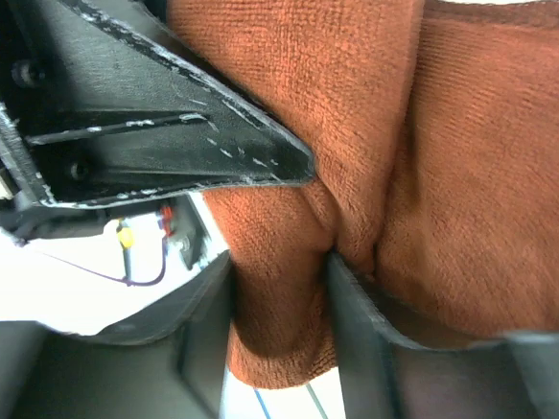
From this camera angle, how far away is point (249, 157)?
0.11 metres

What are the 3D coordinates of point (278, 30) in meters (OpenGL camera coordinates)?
(0.000, 0.045, -0.095)

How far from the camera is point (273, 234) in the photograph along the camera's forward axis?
0.389ft

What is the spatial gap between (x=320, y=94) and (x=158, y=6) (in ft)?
0.22

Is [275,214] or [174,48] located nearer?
[174,48]

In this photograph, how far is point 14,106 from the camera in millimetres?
99

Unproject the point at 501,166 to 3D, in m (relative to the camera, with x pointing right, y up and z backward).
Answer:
(0.059, 0.011, -0.099)

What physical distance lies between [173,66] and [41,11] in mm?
34

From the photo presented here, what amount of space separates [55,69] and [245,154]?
5.7 cm

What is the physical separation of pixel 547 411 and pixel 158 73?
0.10 m

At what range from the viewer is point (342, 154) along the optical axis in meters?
0.11

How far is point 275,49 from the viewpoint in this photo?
3.82 inches

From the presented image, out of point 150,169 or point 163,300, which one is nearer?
point 163,300

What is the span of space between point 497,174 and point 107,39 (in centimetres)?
10.8

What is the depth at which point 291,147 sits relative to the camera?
107 mm

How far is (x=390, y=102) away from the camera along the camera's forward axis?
10.3 centimetres

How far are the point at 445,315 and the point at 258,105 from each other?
82mm

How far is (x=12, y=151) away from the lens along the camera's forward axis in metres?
0.10

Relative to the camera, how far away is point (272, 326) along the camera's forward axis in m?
0.13

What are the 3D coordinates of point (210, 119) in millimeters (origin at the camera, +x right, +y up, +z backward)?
(-19, 25, -105)
